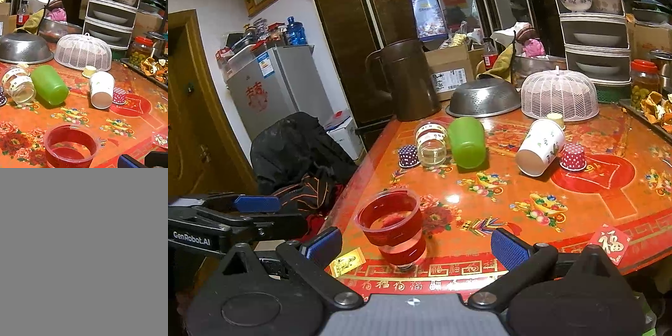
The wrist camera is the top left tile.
What depth would a depth sensor at the camera report for the green cup at (49, 85)?

approximately 40.4 centimeters

Measure the width of the white paper cup at (101, 89) from the image.

approximately 5.6 centimeters

Order the red table at (134, 120) and the steel colander at (22, 50) by distance to the camera: which is closest?

the red table

How long is the green cup at (49, 85) in reality?

approximately 9.9 centimeters

how wide would u say the green cup at (49, 85) is

approximately 6.5 centimeters

How far off is the white paper cup at (101, 89) from whoever took this picture?

approximately 42.0 centimeters

